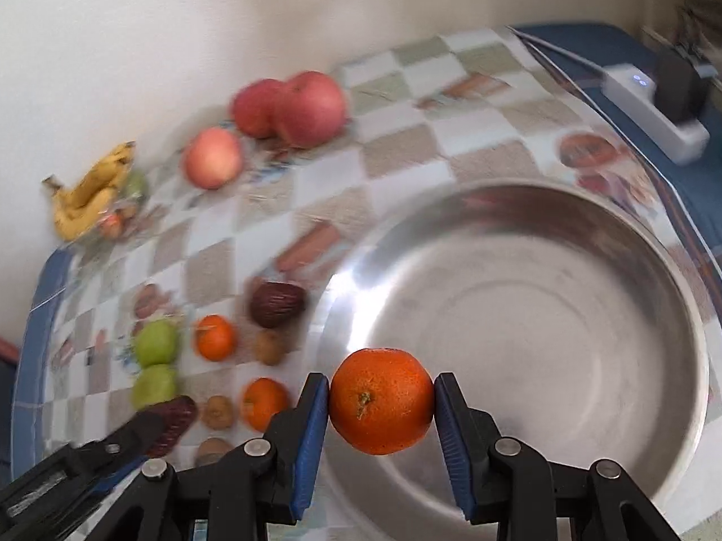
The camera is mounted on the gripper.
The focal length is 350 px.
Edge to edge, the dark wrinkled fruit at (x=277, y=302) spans 3.9 cm.
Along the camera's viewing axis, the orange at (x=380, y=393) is 10.4 cm out.
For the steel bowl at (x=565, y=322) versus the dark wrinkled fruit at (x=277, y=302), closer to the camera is the steel bowl.
